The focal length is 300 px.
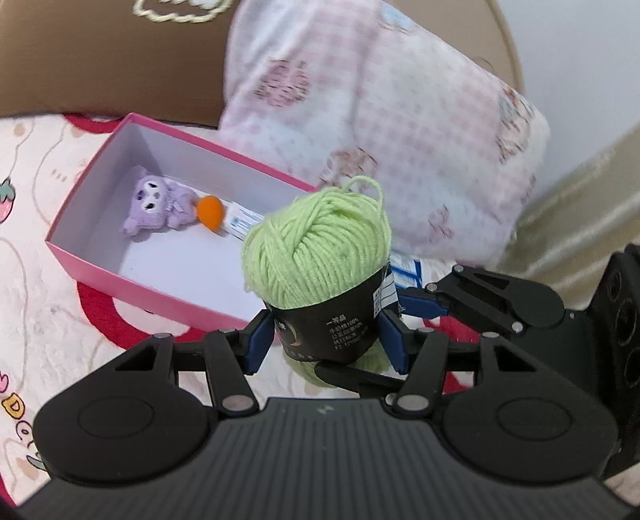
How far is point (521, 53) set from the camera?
1.335 feet

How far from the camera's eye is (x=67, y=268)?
0.813ft

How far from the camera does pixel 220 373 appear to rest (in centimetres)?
7.2

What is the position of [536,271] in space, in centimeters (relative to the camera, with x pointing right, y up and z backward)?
(68.7, -8.3, -77.8)

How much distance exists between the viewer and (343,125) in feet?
1.310

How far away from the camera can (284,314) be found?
133 millimetres

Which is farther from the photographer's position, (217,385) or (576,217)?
(576,217)

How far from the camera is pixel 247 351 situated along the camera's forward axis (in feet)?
0.339

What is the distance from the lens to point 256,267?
0.428 feet

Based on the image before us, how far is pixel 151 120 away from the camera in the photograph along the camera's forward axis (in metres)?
0.310

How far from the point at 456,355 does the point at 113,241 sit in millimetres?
407

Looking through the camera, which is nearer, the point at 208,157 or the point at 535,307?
the point at 535,307

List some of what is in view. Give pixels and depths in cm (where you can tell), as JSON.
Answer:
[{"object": "small white packet", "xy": [242, 222], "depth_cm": 41.5}, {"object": "black paper band", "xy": [332, 328]}, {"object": "pink checked pillow", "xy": [392, 120], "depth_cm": 41.7}, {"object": "orange ball", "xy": [210, 212], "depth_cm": 38.5}, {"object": "purple plush toy", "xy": [156, 208], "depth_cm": 34.6}, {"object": "pink box", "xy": [84, 276], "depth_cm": 25.7}]

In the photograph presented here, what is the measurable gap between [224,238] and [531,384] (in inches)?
16.23

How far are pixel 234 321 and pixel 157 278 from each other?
14.8cm

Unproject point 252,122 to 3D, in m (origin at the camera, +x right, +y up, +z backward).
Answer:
(-0.099, 0.173, -0.387)

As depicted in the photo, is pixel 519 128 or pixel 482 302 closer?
pixel 482 302

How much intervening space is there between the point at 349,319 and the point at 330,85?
1.122 ft
